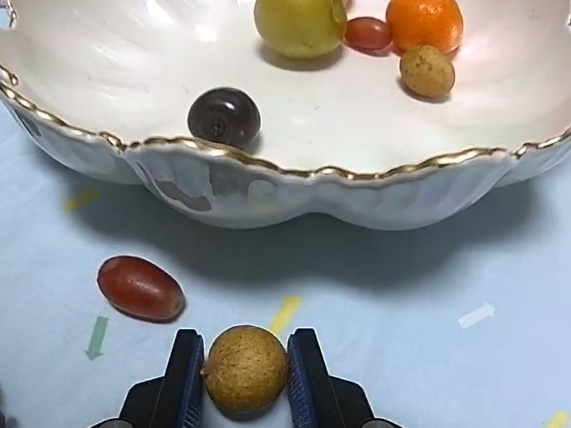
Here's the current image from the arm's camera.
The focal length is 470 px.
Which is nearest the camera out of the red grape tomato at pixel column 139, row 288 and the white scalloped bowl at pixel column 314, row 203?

the white scalloped bowl

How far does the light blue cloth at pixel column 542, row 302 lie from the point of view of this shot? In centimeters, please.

13.9 centimeters

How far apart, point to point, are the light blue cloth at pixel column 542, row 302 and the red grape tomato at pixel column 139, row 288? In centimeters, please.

13.9 centimeters

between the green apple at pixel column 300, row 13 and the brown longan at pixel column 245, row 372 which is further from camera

the green apple

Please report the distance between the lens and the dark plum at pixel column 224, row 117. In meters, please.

0.176 meters

